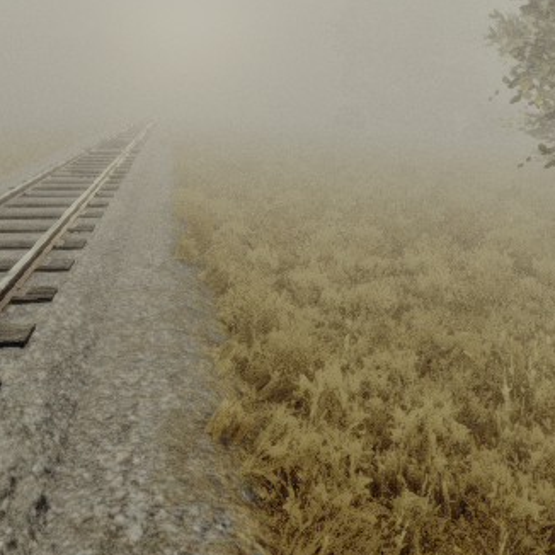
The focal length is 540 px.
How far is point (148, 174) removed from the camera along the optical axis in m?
16.8

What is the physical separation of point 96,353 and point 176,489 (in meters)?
1.97

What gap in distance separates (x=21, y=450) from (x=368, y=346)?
4.10 metres

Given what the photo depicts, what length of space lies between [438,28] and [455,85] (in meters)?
6.85

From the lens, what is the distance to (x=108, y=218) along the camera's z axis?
9.82 meters

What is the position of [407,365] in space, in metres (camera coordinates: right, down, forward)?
(1.28, 0.83, 5.73)

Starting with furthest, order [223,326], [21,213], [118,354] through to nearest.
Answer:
[21,213], [223,326], [118,354]

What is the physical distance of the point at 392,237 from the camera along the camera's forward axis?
10.0 meters

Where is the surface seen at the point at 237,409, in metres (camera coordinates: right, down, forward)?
(-0.31, 0.95, 4.25)

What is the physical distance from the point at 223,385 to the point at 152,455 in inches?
53.9

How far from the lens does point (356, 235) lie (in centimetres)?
1078

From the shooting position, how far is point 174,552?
10.2ft

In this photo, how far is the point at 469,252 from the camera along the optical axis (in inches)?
413

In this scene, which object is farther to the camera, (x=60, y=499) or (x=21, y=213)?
(x=21, y=213)

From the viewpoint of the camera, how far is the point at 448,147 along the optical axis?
32.9 meters

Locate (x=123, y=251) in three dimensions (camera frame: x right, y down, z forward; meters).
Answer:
(-2.41, -0.45, 8.36)

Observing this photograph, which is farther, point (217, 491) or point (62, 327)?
point (62, 327)

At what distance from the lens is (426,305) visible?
762cm

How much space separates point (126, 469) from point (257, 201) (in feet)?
31.7

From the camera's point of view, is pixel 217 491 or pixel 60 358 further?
pixel 60 358

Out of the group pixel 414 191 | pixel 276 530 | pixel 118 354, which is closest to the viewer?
pixel 276 530

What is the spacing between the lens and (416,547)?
3.56 m

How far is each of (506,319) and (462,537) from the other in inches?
145
